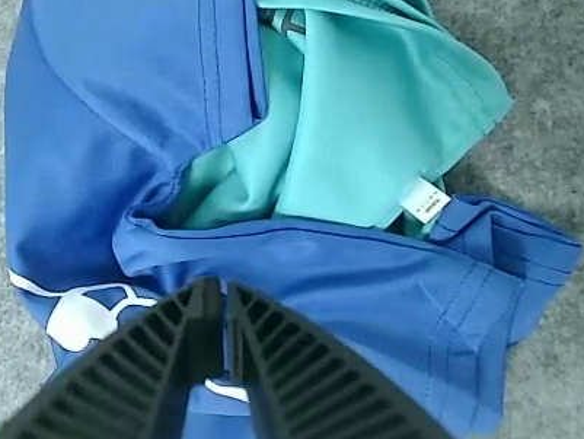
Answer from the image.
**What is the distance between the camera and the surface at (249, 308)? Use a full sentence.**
The surface at (249, 308) is at a depth of 11.6 centimetres.

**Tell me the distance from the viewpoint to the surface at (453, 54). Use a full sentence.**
From where the picture was taken, the surface at (453, 54) is about 25.3 centimetres away.

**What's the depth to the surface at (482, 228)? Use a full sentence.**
The distance between the lens and the surface at (482, 228) is 25.7 centimetres.

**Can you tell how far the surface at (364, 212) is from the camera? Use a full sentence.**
The z-distance from the camera to the surface at (364, 212) is 25.5 centimetres.

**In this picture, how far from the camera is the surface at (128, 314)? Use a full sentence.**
From the lens, the surface at (128, 314) is about 26.2 centimetres away.

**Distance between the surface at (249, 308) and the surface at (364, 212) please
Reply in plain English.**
Straight-line distance, the surface at (249, 308) to the surface at (364, 212): 14.4 centimetres.

